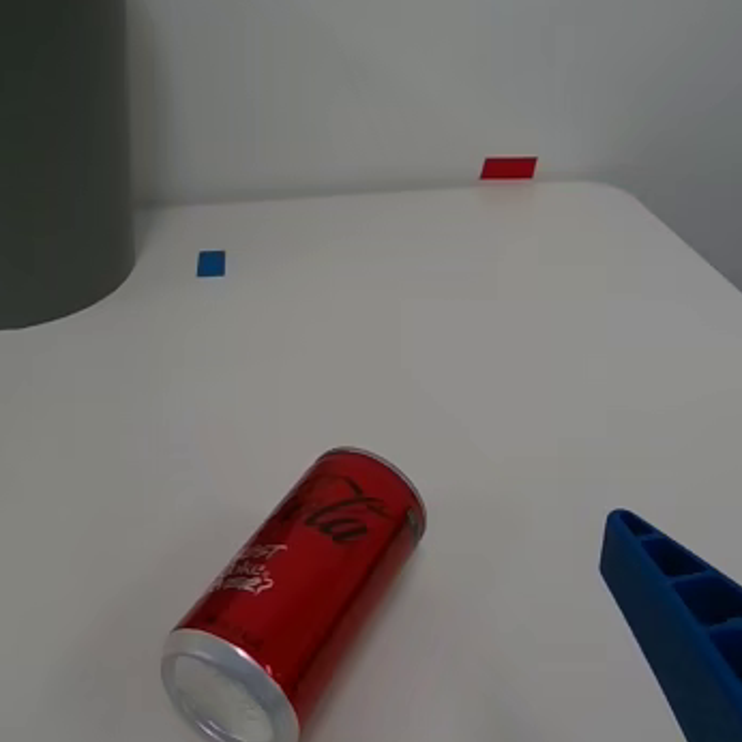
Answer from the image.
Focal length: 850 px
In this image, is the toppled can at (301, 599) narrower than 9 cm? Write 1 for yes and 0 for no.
1
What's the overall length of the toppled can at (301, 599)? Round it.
11 cm
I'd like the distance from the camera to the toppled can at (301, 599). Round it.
27 cm
